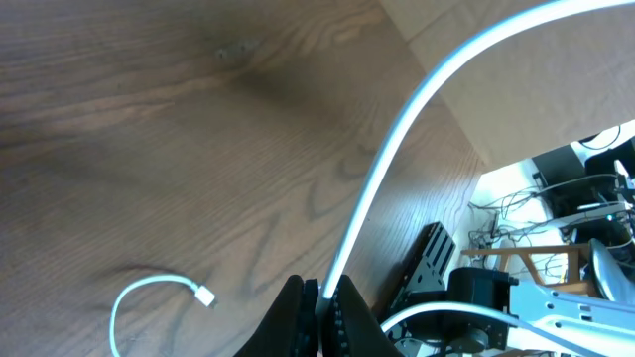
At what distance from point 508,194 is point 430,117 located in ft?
9.02

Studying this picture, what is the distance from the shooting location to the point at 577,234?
2.31 metres

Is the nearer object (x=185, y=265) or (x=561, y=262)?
(x=185, y=265)

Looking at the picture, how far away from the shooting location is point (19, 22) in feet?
1.02

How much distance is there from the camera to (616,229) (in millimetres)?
2096

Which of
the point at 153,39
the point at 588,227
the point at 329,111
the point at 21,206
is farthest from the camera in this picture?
the point at 588,227

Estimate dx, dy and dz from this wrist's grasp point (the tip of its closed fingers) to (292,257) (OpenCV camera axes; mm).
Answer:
(-34, 65, 313)

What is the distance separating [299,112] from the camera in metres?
0.50

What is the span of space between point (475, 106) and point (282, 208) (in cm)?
61.8

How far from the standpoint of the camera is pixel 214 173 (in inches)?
15.06

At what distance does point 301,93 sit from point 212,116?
165mm

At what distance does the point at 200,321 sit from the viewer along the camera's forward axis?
1.047ft

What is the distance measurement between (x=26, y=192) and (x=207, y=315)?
0.19 meters

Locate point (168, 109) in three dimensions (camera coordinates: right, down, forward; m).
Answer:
(-0.176, -0.081, 0.373)

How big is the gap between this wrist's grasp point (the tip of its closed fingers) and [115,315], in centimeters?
27.0

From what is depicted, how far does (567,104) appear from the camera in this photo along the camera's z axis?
685 millimetres

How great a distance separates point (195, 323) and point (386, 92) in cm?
55.3

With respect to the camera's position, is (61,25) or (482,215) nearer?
(61,25)

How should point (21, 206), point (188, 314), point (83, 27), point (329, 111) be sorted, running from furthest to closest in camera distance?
point (329, 111)
point (83, 27)
point (188, 314)
point (21, 206)

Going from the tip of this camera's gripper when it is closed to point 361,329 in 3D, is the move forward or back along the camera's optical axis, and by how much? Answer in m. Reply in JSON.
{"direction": "back", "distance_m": 0.033}

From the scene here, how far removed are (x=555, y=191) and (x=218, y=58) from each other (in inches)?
126.96

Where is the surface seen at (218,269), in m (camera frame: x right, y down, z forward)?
(-0.109, 0.098, 0.347)

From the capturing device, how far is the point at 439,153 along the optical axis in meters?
0.73

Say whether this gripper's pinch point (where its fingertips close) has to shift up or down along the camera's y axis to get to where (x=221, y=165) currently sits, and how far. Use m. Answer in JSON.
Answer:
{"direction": "up", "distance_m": 0.050}

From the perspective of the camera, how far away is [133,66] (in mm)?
365

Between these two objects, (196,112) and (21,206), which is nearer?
(21,206)

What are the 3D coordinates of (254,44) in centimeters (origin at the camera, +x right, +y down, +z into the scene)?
(-10.0, -20.7, 49.3)
